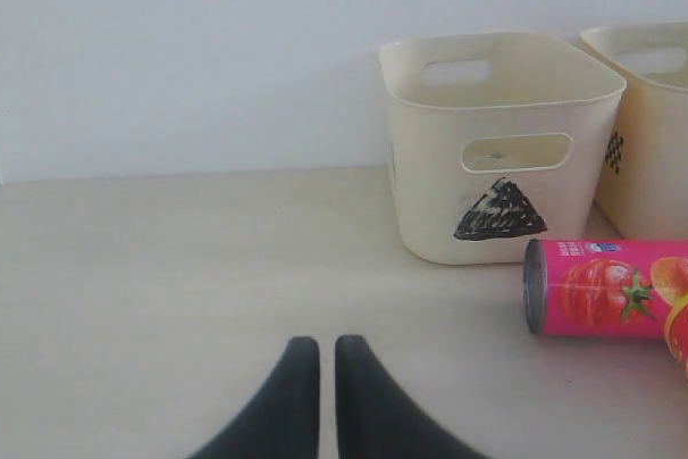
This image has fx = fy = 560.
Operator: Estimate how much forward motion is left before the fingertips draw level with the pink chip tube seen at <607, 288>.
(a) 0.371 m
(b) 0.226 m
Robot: b
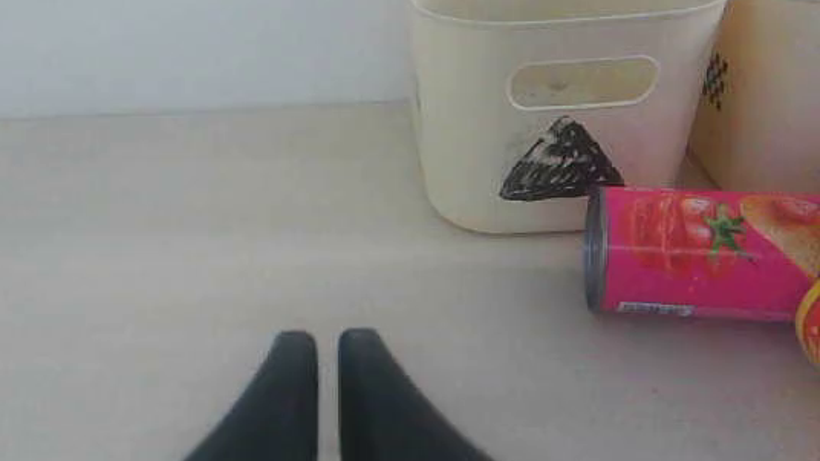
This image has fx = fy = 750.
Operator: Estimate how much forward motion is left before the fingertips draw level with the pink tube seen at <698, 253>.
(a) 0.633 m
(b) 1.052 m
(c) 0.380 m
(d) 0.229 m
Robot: d
